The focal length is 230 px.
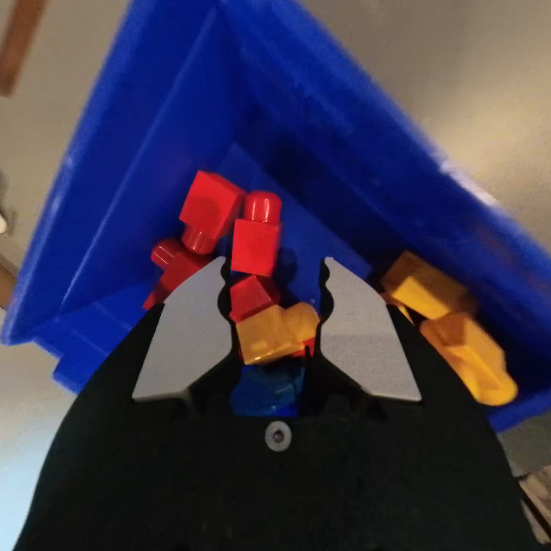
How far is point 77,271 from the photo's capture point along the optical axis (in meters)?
0.140

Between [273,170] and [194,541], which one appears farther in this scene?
[273,170]

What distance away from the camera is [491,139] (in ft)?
0.507

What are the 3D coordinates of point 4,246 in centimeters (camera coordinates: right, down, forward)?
(-28.0, -3.0, 23.8)

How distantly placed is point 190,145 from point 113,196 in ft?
0.174

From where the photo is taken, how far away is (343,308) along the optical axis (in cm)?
9.0

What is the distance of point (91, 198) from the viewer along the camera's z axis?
0.365 ft

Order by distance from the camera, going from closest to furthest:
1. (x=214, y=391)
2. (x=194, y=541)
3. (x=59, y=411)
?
(x=194, y=541)
(x=214, y=391)
(x=59, y=411)

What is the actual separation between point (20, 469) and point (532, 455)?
0.627 metres

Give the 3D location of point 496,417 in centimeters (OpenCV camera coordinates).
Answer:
(15.2, 9.8, 16.0)

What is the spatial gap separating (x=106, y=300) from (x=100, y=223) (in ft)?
0.285

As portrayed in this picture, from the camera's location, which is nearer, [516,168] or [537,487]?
[516,168]

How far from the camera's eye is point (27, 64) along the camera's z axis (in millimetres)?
182

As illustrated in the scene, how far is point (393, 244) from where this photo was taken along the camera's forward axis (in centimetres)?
18.2

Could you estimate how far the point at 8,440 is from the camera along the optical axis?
304 millimetres

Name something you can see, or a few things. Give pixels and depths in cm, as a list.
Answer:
- red block (253, 295): 17.7 cm
- blue bin (313, 125): 12.5 cm
- yellow block (277, 331): 16.1 cm

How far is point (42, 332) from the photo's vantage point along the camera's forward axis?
0.477ft

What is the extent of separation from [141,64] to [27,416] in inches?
15.82
